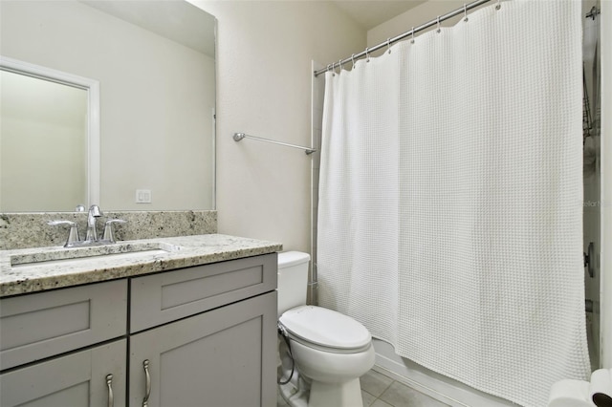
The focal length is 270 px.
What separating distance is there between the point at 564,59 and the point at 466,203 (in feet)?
2.12

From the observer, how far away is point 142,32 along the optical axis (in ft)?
3.86

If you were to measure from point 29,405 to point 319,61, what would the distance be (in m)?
2.11

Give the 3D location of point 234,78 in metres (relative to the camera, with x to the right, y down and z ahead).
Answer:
(-0.38, -0.67, 1.46)

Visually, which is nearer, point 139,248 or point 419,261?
point 139,248

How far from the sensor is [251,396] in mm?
926

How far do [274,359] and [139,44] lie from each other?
140 cm

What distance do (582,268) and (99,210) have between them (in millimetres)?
1797

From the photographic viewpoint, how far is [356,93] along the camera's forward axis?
1.72 m

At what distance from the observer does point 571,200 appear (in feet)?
3.41

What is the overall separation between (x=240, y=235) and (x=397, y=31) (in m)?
1.96

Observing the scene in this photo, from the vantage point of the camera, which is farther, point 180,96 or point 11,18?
point 180,96

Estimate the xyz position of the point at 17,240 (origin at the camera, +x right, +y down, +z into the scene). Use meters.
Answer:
(-0.93, 0.12, 0.88)

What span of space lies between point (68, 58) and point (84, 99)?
15 cm

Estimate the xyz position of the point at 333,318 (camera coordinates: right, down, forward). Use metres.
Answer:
(0.14, 0.59, 1.39)

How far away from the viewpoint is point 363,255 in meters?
1.66

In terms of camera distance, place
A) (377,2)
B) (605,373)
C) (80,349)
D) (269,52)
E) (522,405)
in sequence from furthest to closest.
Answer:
(377,2) → (269,52) → (522,405) → (605,373) → (80,349)

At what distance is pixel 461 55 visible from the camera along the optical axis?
1309 mm

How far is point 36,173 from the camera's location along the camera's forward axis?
0.93 m

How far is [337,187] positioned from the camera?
5.84ft

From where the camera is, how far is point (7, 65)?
0.89m

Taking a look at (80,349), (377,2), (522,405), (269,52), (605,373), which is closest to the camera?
(80,349)
